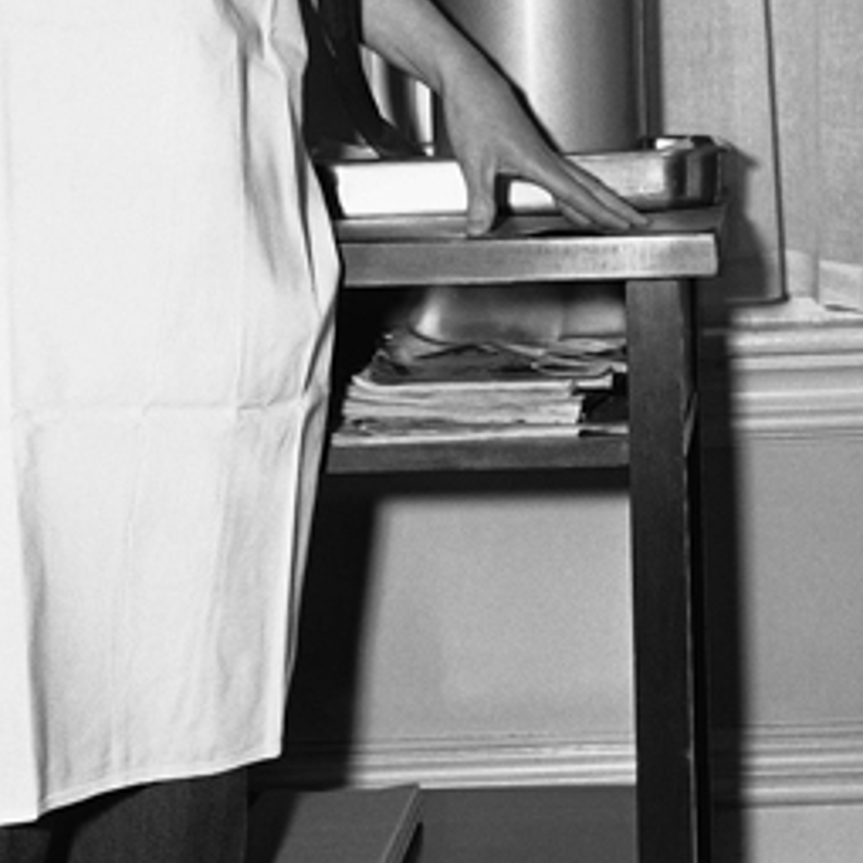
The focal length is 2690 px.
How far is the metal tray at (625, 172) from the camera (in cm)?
225.6
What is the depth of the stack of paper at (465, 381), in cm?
229.7
